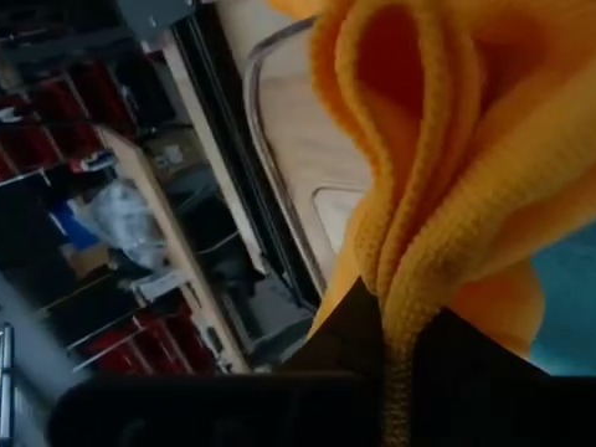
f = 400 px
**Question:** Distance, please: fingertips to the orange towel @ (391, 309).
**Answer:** approx. 2.7cm

